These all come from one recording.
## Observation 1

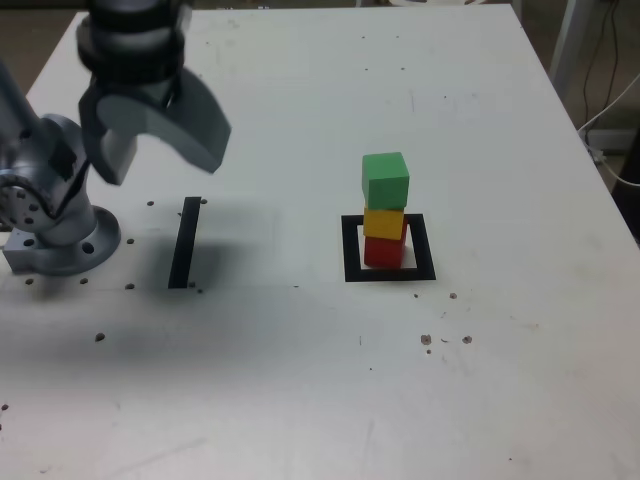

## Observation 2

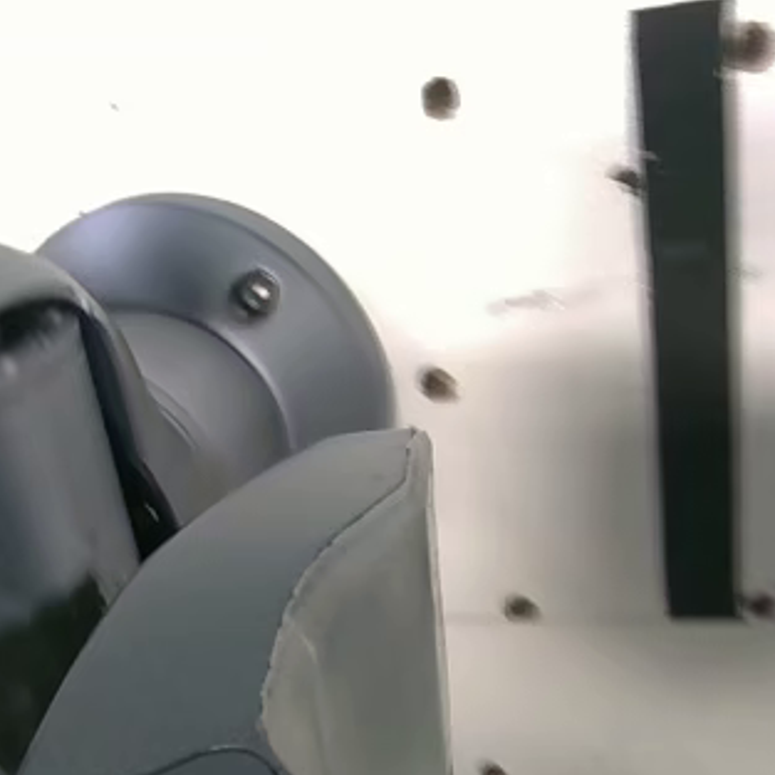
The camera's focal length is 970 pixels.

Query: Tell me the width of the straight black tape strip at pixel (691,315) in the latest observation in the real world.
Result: 1.9 cm
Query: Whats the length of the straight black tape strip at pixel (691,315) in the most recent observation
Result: 14.8 cm
